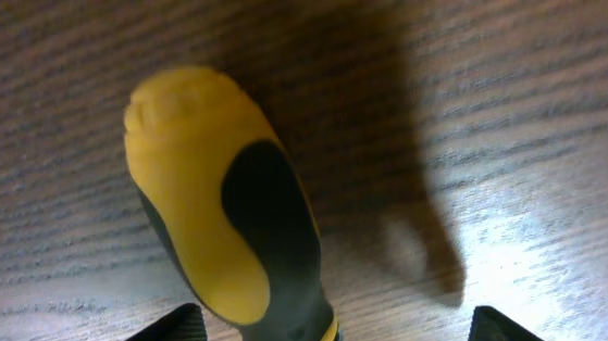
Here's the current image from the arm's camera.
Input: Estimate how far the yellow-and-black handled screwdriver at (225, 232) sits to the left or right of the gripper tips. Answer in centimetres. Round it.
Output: left by 2 centimetres
